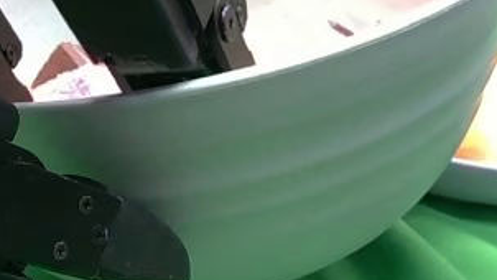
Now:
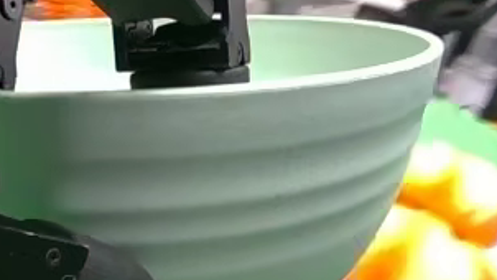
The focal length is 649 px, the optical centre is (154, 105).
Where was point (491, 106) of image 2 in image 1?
out of view
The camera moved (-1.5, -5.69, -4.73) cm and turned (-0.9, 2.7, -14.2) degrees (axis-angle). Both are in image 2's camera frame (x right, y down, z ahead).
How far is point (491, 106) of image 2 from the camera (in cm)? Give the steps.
In image 1: out of view, so can't triangulate
Depth ≈ 287.9 cm
